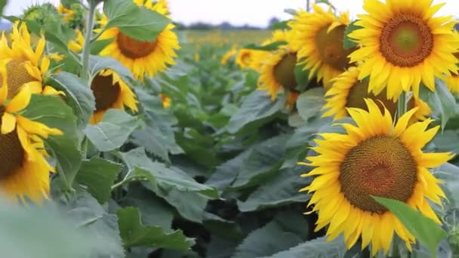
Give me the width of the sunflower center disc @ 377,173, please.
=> 0.13 meters
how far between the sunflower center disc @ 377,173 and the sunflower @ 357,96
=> 0.45 meters
